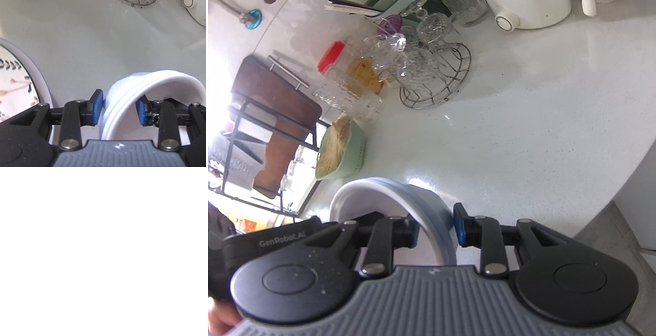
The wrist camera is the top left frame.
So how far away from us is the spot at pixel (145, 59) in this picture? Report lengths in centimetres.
It's roughly 32.5 cm from the lens.

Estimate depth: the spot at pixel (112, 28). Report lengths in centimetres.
That's 30.4 cm.

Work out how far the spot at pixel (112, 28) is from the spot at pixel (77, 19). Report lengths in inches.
Roughly 2.7 in in a straight line.

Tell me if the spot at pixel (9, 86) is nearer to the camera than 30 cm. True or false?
True.

